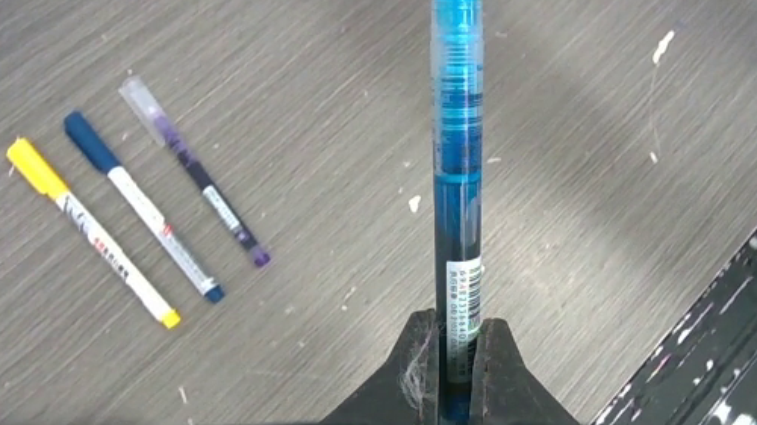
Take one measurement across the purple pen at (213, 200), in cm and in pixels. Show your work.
Actual size ≈ 14.0 cm
Edges: (126, 80), (261, 266)
Size in the image = √((261 − 126)² + (266 − 80)²) = 230 px
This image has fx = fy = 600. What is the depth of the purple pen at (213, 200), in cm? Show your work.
Depth = focal length × actual size ÷ size in the image = 600 × 14.0 ÷ 230 = 36.5 cm
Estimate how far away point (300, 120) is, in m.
0.389
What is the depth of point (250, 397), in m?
0.358
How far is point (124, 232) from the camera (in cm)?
35.5
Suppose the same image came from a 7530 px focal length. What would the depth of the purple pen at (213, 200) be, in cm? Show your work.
Depth = focal length × actual size ÷ size in the image = 7530 × 14.0 ÷ 230 = 458.3 cm
